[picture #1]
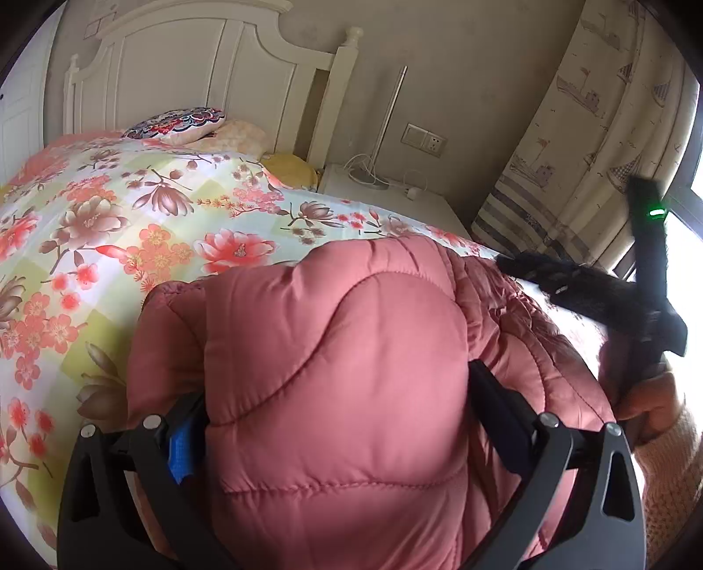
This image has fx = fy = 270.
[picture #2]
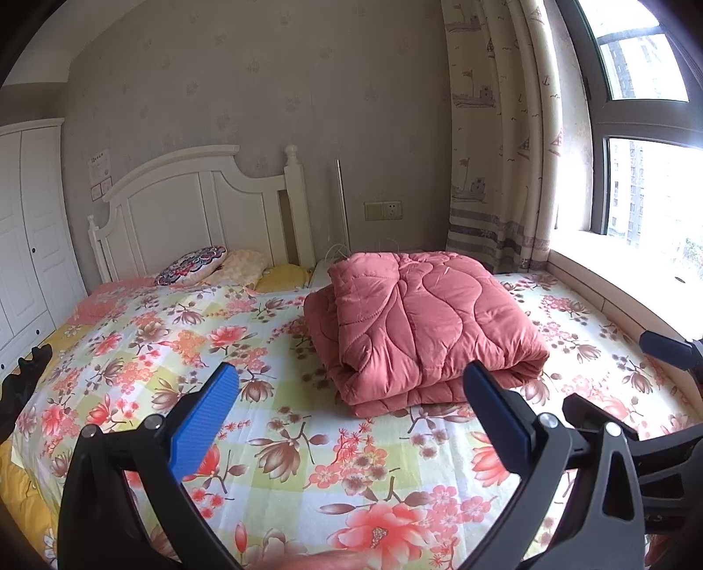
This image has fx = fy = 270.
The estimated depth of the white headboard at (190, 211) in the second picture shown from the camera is 48 inches.
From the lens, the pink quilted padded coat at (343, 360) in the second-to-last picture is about 4 inches away.
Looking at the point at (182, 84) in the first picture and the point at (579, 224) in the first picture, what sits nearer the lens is the point at (579, 224) in the first picture.
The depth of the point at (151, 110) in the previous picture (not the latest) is 29 inches.
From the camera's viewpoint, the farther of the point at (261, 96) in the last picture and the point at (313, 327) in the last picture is the point at (261, 96) in the last picture.
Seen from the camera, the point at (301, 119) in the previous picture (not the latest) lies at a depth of 34 inches.
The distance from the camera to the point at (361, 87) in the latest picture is 41 inches.
